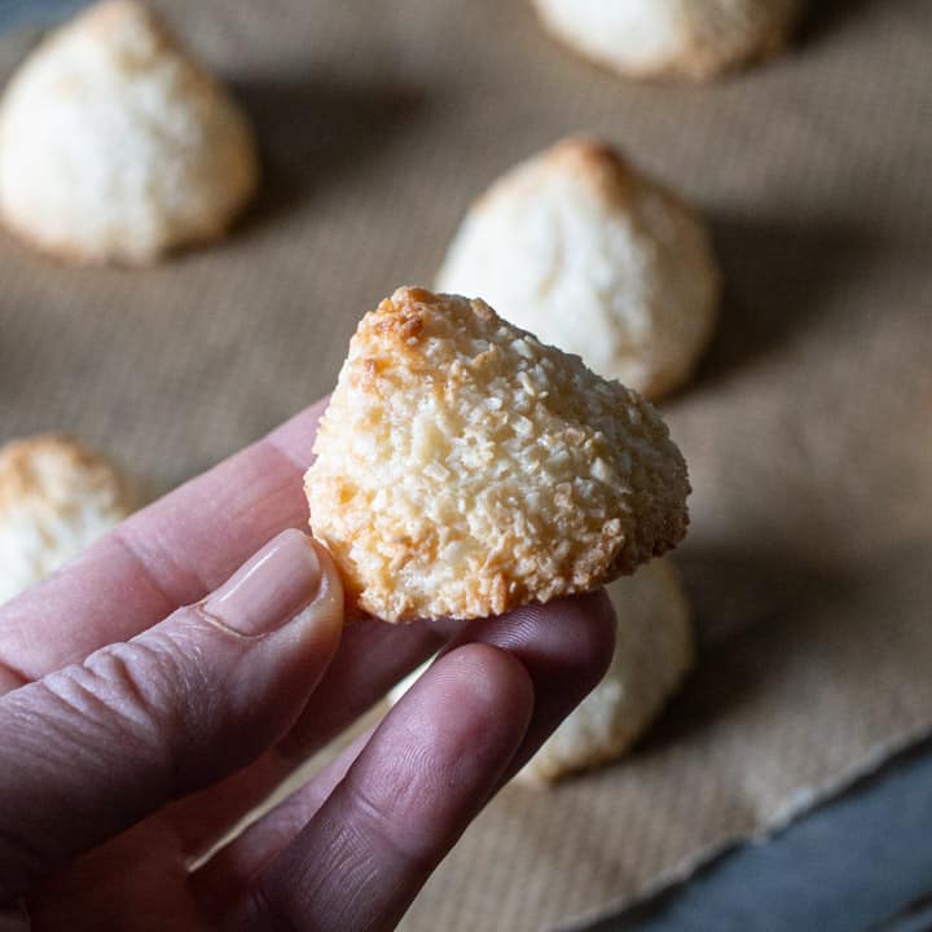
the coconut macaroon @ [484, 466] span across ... 42 millimetres
